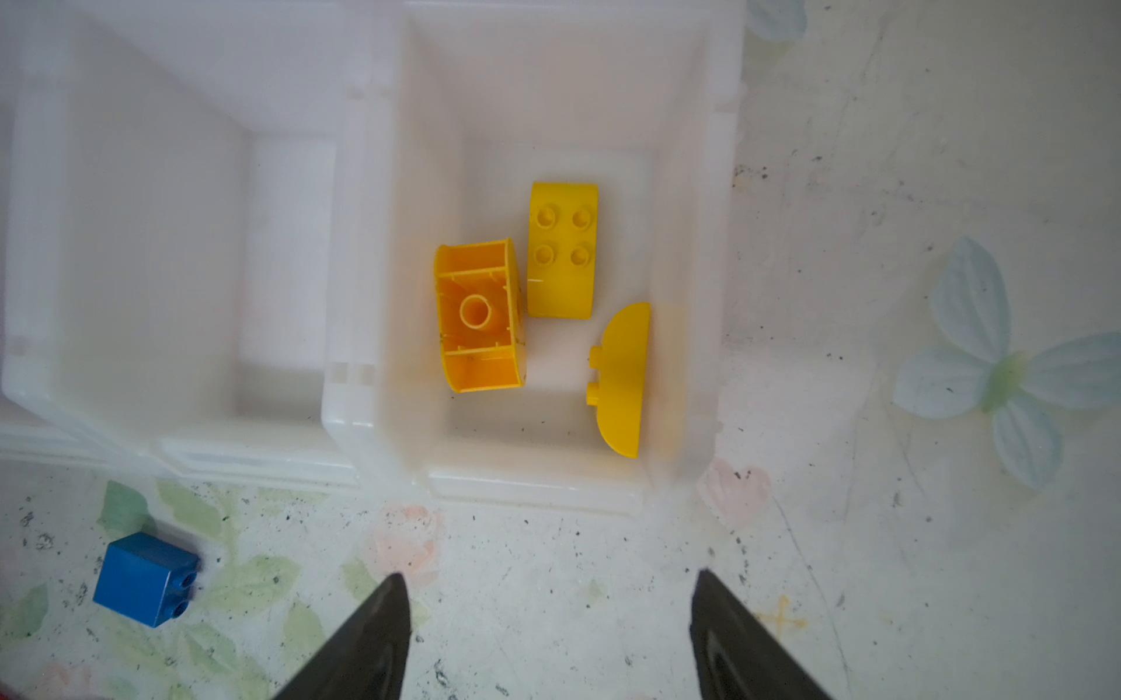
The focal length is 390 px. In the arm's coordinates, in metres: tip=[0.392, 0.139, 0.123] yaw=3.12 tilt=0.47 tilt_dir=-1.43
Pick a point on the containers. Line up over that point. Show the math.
Containers: pixel (533, 485)
Going straight down, the gripper lands at: (567, 489)
Offset right in the image ≈ -0.015 m
Offset up in the image ≈ 0.002 m
Image right, in the arm's axes = (cos(yaw), sin(yaw)) = (cos(3.12), sin(3.12)) = (-1.000, 0.022)
Image up, in the arm's axes = (-sin(yaw), cos(yaw)) = (-0.022, -1.000)
Move = offset right × image right + offset up × image up = -0.015 × (-1.000, 0.022) + 0.002 × (-0.022, -1.000) = (0.015, -0.002) m
Target = tip + move = (0.392, 0.139) + (0.015, -0.002) = (0.407, 0.137) m
Length of the move = √(0.015² + (-0.002)²) = 0.015 m
Already lined up (within 0.02 m)? 0.015 < 0.02, so yes
